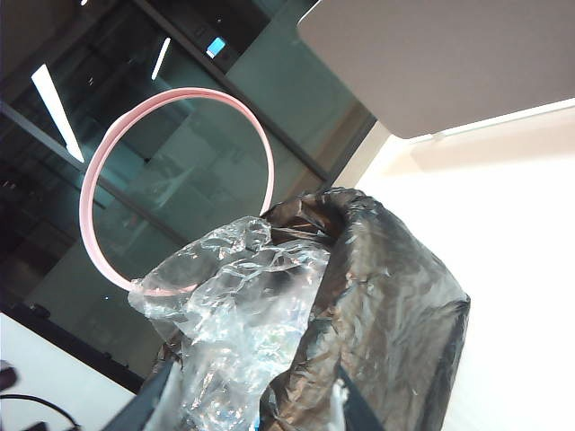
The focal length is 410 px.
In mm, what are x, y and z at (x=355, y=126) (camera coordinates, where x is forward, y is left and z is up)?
(3333, -511, 719)

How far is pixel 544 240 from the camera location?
0.461 metres

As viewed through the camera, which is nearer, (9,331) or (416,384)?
(416,384)

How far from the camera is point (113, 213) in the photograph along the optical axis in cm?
274.6

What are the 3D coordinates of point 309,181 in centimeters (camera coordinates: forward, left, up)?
(325.3, -13.4, 25.9)

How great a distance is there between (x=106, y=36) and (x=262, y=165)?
1.491 meters

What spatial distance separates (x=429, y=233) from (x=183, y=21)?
3.021m

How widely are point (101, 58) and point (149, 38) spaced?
1.275 feet

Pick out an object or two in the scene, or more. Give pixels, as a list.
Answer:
- ring lid (172, 180)

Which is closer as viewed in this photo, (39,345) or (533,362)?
(533,362)

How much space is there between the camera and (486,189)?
0.594 m

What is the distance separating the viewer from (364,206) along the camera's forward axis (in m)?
0.266

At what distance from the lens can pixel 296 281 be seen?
315mm

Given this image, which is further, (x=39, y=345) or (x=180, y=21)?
(x=180, y=21)

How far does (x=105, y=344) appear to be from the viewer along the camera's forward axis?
2.647 m

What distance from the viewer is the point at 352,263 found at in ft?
0.709

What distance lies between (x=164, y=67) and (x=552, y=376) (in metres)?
3.185

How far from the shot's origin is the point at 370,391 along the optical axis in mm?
182
